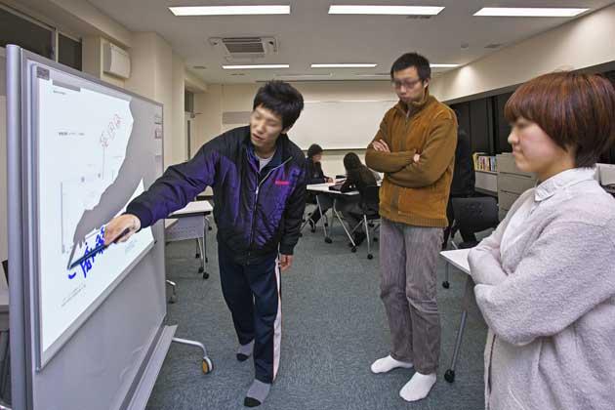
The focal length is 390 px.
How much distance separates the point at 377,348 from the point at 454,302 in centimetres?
104

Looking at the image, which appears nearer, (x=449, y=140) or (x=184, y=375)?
(x=449, y=140)

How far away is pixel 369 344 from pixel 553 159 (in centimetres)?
202

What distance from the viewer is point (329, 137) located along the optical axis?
9711 millimetres

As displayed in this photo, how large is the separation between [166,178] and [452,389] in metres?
1.79

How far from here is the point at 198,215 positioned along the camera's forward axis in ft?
12.1

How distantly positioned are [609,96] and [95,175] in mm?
1379

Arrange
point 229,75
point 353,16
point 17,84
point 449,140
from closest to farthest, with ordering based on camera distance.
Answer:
point 17,84 → point 449,140 → point 353,16 → point 229,75

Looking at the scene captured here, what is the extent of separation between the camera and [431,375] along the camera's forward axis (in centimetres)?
201

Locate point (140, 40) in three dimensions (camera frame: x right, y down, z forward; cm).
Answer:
(-210, -206, 493)

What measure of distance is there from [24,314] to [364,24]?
484 cm

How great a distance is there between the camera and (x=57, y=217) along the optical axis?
100cm

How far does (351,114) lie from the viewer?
9688 millimetres

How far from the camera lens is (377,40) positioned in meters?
5.57

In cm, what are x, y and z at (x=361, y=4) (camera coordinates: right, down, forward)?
(57, -210, 412)

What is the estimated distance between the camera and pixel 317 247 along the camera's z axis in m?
5.14

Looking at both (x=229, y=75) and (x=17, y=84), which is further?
(x=229, y=75)

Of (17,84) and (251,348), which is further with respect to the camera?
(251,348)

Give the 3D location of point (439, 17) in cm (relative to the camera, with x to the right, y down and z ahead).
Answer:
(154, -219, 458)

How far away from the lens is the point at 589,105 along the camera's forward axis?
0.79m

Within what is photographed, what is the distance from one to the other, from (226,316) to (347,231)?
2528 millimetres

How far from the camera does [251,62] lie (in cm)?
682

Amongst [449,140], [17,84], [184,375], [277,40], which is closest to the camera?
[17,84]
